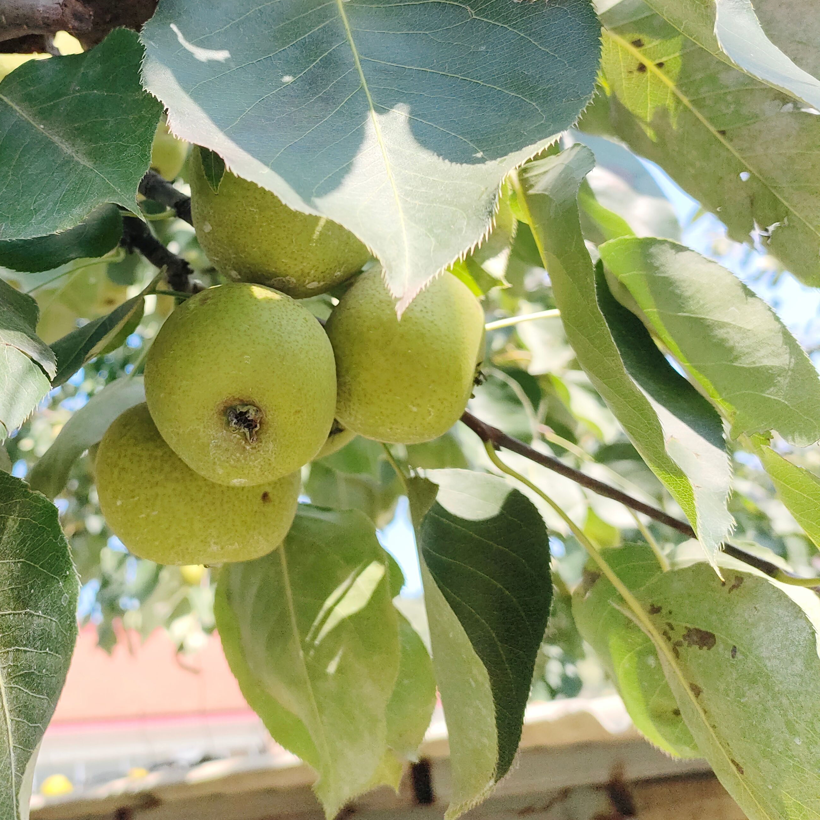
Question: What's the grasp width for the cluster of pear at (273,379)?
Answer: 10.9 centimeters

Question: Depth to the cluster of pear at (273,379), please.
Answer: 38.4 centimeters

